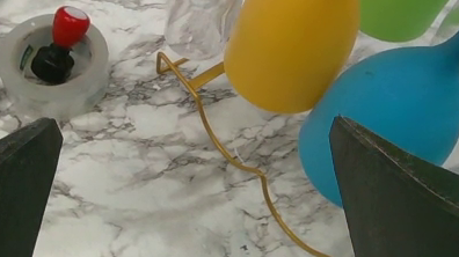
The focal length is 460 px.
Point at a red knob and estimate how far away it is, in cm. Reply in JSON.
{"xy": [71, 23], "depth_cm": 45.1}
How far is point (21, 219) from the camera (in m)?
0.12
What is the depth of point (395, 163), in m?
0.10
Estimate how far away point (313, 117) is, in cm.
29.1
